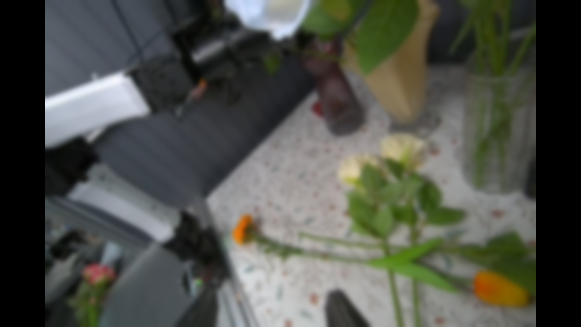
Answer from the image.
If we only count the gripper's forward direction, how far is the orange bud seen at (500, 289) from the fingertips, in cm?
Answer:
10.3 centimetres
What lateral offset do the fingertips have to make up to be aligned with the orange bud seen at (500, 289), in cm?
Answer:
26.1 centimetres right
